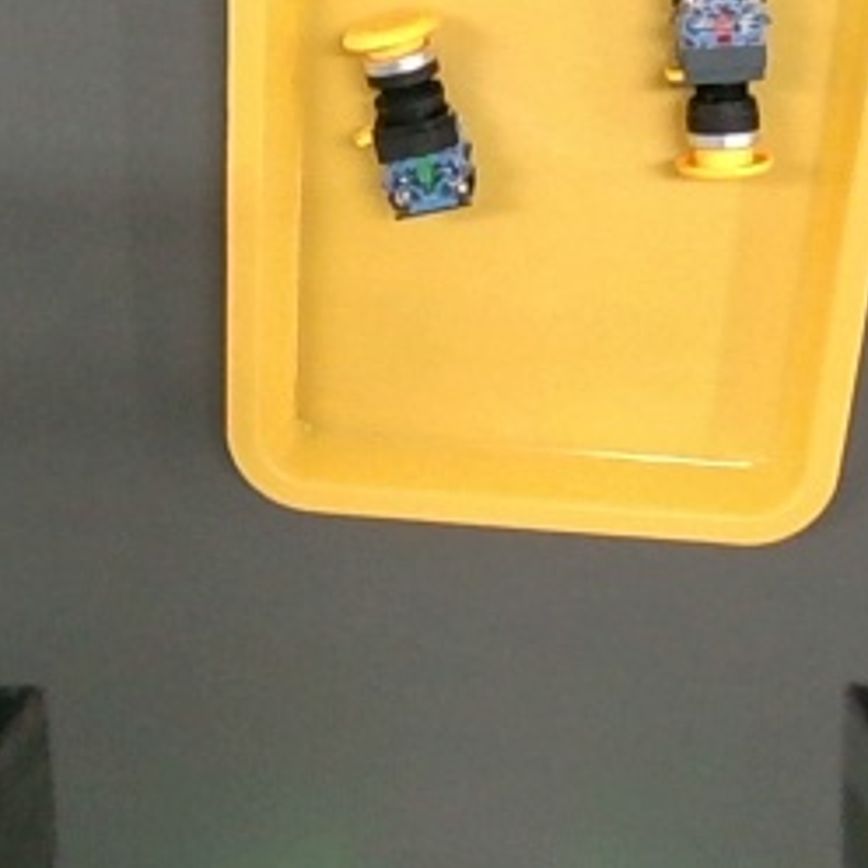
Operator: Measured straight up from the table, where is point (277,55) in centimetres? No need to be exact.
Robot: 2 centimeters
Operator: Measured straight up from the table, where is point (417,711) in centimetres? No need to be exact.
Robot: 0 centimeters
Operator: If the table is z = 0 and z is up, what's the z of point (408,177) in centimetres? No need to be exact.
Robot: 3 centimeters
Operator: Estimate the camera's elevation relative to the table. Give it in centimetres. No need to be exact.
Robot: 55 centimeters
